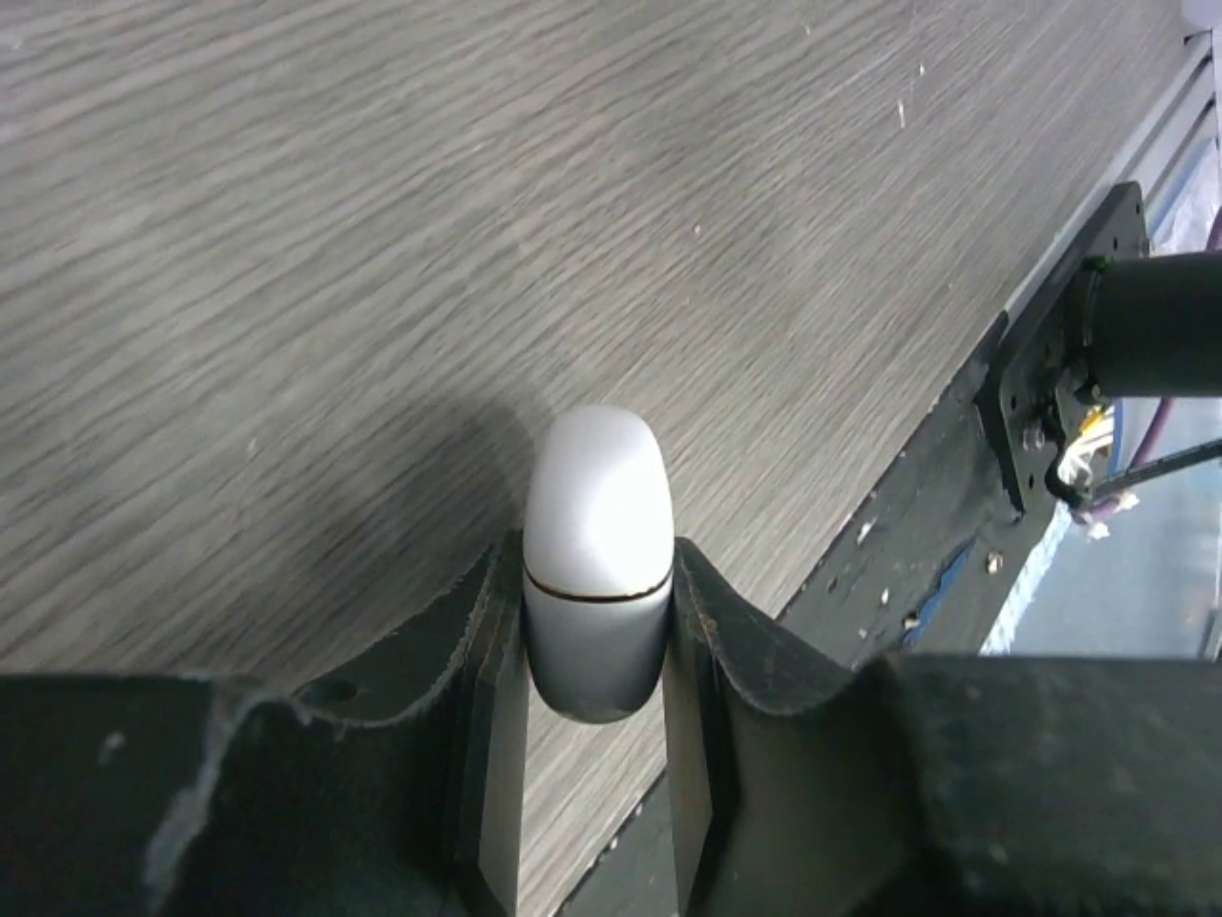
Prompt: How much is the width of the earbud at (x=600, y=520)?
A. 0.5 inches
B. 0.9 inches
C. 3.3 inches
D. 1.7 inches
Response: B

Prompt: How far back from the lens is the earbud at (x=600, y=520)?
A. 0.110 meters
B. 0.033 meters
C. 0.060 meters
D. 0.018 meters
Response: A

